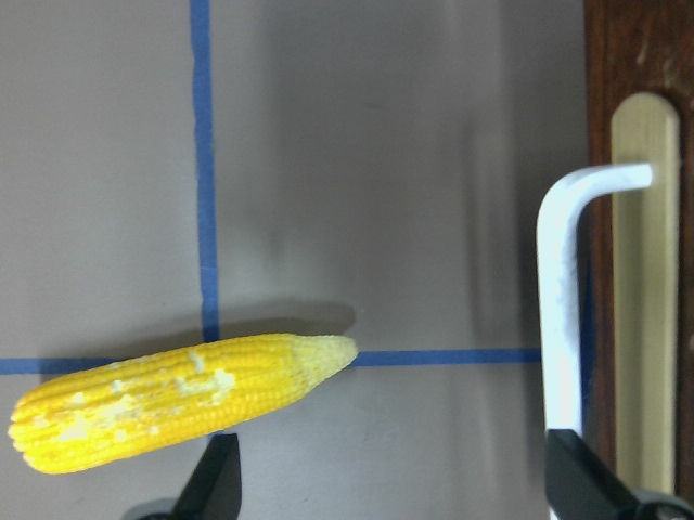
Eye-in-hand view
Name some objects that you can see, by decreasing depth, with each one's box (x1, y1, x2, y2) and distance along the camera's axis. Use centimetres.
- yellow corn cob: [9, 334, 357, 473]; 25.8 cm
- white metal handle: [537, 164, 653, 435]; 15.2 cm

